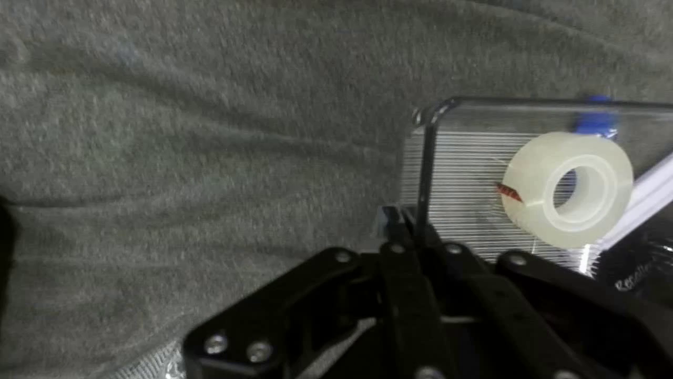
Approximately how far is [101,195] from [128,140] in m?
0.04

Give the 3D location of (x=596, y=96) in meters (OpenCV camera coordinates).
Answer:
(0.170, -0.062, 0.253)

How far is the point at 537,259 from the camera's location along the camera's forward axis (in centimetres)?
12.1

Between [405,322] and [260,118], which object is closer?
[405,322]

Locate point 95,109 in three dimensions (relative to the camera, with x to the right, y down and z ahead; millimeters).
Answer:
(-136, -46, 218)

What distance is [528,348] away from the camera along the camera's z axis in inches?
3.00

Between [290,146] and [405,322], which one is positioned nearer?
[405,322]

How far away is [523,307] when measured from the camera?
9.2cm

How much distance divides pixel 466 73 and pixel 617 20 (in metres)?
0.10

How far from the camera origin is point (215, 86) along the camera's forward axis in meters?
0.22

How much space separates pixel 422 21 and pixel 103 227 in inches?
8.90

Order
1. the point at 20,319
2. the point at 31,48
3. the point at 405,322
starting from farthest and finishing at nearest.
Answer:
1. the point at 20,319
2. the point at 31,48
3. the point at 405,322

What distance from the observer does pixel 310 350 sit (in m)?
0.11

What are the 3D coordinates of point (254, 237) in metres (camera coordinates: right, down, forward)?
(-0.051, 0.029, 0.241)

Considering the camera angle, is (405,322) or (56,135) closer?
(405,322)

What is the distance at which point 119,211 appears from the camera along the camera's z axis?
228 millimetres

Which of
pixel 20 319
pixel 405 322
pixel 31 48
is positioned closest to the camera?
pixel 405 322

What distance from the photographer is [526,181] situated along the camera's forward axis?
19.7 centimetres

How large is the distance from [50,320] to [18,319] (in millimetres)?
17

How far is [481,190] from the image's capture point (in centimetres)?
20.7

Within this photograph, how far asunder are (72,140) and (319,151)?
14.1 centimetres

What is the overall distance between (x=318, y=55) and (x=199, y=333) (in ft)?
0.60

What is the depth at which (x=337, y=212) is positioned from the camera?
24.5cm
